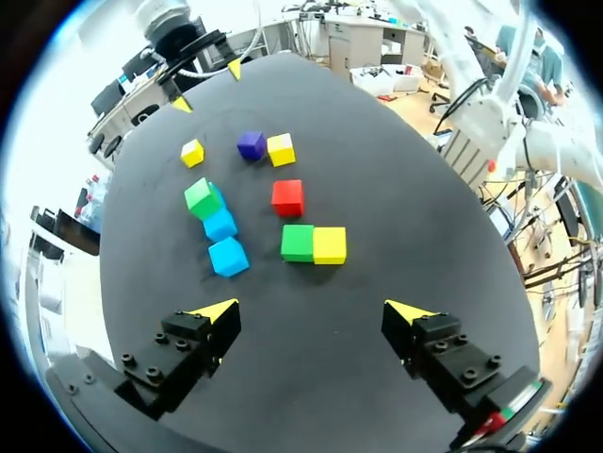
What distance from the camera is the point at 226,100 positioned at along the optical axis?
1.227 feet

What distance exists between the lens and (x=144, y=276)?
0.218 meters

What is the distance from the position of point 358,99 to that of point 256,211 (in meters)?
0.299

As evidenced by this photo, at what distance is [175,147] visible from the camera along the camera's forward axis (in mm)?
324

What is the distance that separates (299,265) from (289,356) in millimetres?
99

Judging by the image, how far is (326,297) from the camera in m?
0.195

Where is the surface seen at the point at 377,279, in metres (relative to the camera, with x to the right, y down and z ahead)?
(0.070, 0.052, 0.197)

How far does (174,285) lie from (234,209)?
5.23 inches

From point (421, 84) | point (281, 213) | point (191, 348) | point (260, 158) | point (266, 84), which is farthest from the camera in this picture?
point (421, 84)

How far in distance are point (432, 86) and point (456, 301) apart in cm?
280.3

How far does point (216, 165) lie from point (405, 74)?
212.5 centimetres

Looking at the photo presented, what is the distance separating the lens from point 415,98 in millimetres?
1523

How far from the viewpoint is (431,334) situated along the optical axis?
0.195ft

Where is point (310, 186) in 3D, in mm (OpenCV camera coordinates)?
(0, -56, 249)

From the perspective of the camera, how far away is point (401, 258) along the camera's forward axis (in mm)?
203

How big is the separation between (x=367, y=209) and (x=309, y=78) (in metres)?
0.378

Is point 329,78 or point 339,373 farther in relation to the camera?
point 329,78

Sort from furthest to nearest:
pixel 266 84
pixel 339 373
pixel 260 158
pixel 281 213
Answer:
pixel 266 84
pixel 260 158
pixel 281 213
pixel 339 373

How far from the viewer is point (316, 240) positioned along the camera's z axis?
0.189 meters

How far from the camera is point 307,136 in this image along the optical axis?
0.942 ft

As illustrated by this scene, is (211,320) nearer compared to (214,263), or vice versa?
(211,320)

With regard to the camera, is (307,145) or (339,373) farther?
(307,145)

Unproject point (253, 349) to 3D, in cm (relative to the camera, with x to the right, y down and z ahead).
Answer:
(-6.0, 12.6, 17.7)
